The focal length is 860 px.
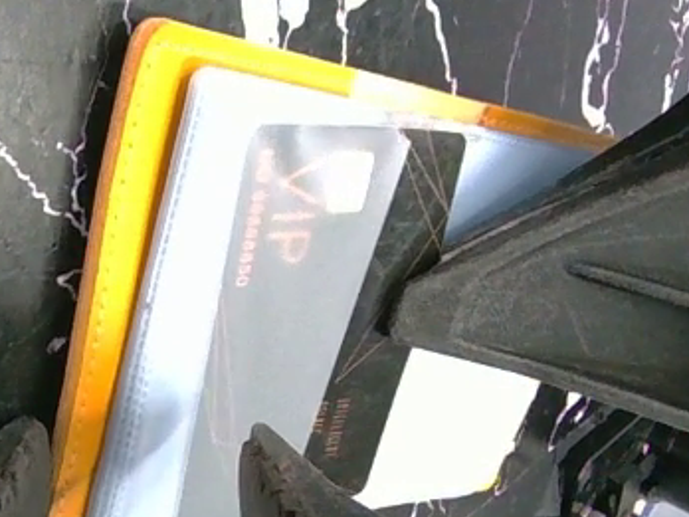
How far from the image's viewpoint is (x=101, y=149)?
0.440 feet

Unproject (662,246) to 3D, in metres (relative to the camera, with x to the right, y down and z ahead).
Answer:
(0.060, -0.002, 0.182)

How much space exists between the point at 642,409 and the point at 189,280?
97 mm

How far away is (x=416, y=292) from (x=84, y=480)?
0.253ft

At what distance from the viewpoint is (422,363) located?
0.673 feet

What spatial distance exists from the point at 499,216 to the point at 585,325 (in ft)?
0.09

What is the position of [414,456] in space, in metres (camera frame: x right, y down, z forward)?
(0.017, 0.050, 0.219)

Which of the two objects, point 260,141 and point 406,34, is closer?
point 260,141

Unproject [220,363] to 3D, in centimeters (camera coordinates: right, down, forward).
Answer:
(-2.3, 1.9, 15.5)

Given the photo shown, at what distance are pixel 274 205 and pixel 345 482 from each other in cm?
8.0

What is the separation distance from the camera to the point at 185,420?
15.4 cm

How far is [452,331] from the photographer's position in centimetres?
18.4

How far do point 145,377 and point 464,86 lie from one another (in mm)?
111

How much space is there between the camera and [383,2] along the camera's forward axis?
0.18m

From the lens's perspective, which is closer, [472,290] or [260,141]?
[260,141]

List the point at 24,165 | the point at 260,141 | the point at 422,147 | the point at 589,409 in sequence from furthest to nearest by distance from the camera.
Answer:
1. the point at 589,409
2. the point at 422,147
3. the point at 260,141
4. the point at 24,165

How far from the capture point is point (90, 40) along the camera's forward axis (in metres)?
0.13

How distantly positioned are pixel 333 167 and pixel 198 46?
0.120 feet

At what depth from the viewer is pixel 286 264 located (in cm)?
16.0

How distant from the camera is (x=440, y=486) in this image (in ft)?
0.78

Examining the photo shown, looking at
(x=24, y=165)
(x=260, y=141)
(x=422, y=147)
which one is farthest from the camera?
(x=422, y=147)

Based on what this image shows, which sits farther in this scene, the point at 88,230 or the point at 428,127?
the point at 428,127

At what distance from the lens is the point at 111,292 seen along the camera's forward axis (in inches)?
5.35
